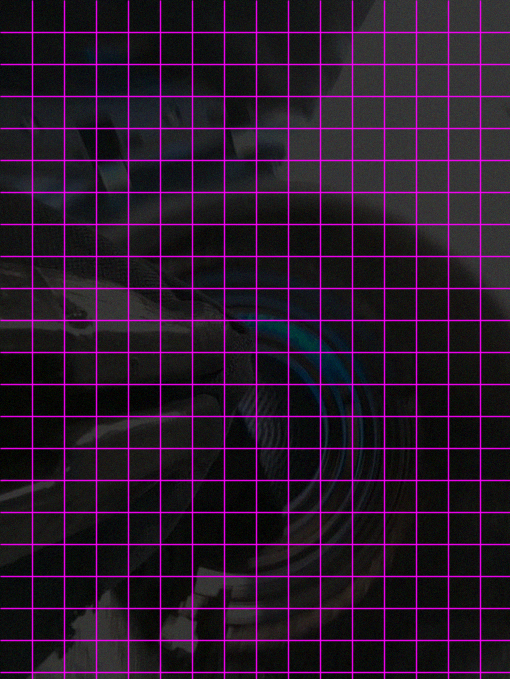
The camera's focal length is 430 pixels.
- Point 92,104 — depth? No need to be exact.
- Relative to the camera, point 92,104 sits at a depth of 0.25 m.
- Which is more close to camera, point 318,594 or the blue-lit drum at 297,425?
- Comparing point 318,594 and the blue-lit drum at 297,425, the smaller distance from the camera belongs to point 318,594.
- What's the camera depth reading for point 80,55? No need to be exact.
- Point 80,55 lies at roughly 0.23 m from the camera.
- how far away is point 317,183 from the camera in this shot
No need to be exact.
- In camera coordinates, point 317,183 has a depth of 0.33 m.
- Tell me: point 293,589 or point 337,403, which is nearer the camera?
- The nearer to the camera, of point 293,589 and point 337,403, is point 293,589.
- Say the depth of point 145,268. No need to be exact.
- The image puts point 145,268 at a depth of 0.09 m.
